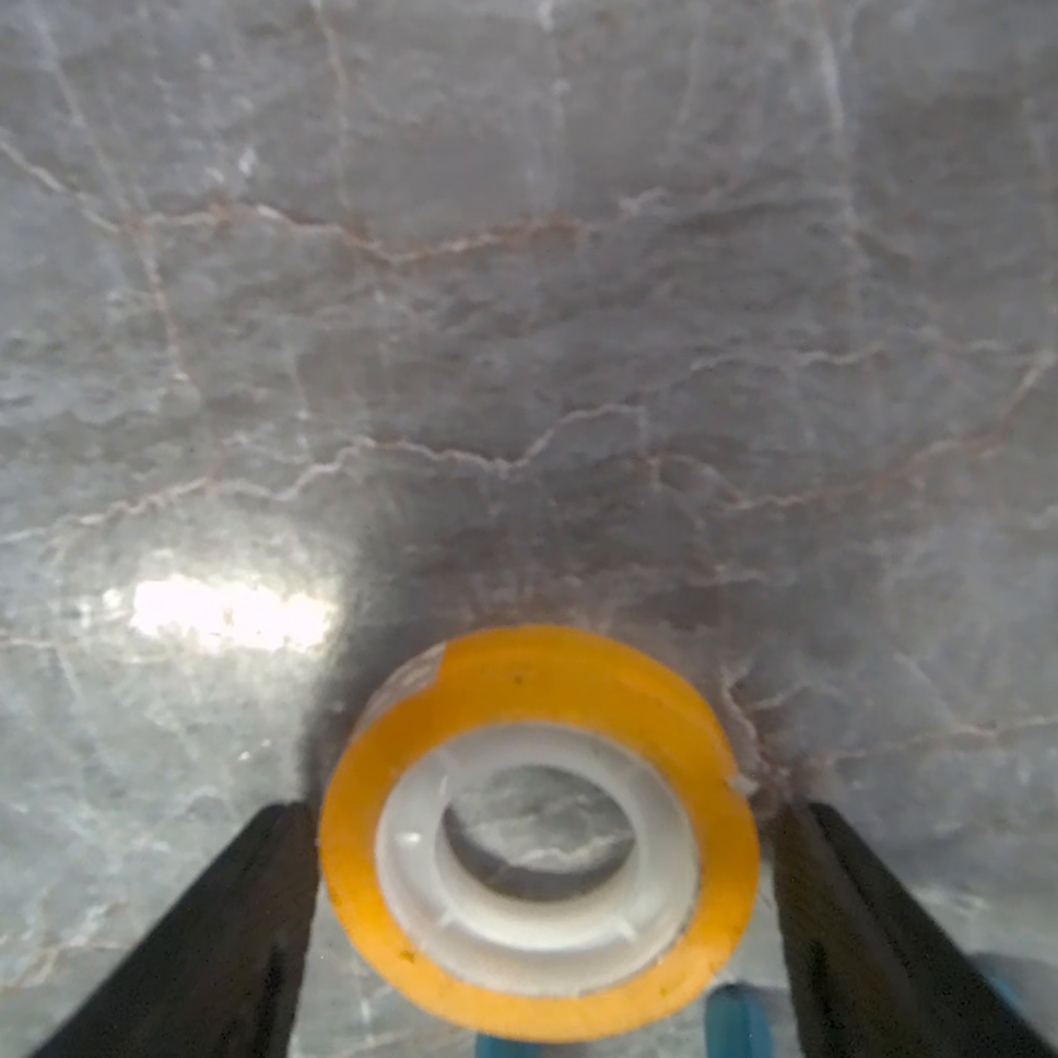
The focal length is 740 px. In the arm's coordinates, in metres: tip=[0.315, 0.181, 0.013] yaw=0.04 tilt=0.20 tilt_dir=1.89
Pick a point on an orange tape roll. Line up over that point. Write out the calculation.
Orange tape roll: at (536, 695)
Spot straight below the gripper: (542, 833)
Gap right in the image ≈ -0.001 m
Gap up in the image ≈ 0.025 m
Image right, in the arm's axes = (cos(yaw), sin(yaw)) = (cos(0.04), sin(0.04)) = (0.999, 0.040)
Image up, in the arm's axes = (-sin(yaw), cos(yaw)) = (-0.040, 0.999)
Move = gap right × image right + gap up × image up = -0.001 × (0.999, 0.040) + 0.025 × (-0.040, 0.999) = (-0.002, 0.025) m
Goal = tip + move = (0.315, 0.181) + (-0.002, 0.025) = (0.313, 0.206) m
Distance to move = √((-0.002)² + 0.025²) = 0.025 m
Already lined up (within 0.02 m)? 0.025 ≥ 0.02, so no
